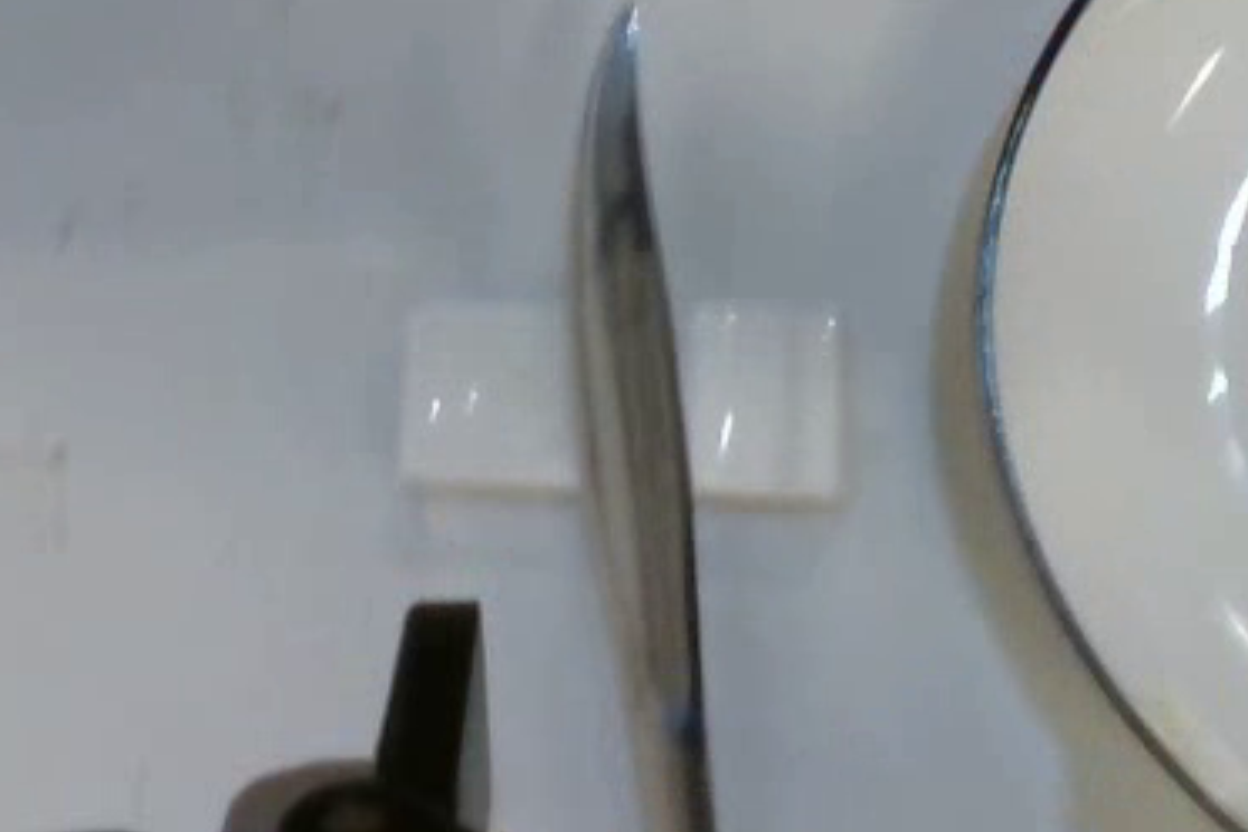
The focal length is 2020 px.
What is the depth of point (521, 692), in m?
0.340
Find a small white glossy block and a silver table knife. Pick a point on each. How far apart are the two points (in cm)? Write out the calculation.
Small white glossy block: at (491, 380), depth ~ 33.3 cm
Silver table knife: at (625, 313), depth ~ 33.5 cm
Difference across the image ~ 2.5 cm
Depth difference = 33.5 - 33.3 = 0.2 cm
Straight-line distance = sqrt(difference across the image**2 + depth difference**2) = sqrt(2.5**2 + 0.2**2) = 2.5 cm
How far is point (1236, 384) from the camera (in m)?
0.310
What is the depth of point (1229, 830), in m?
0.283
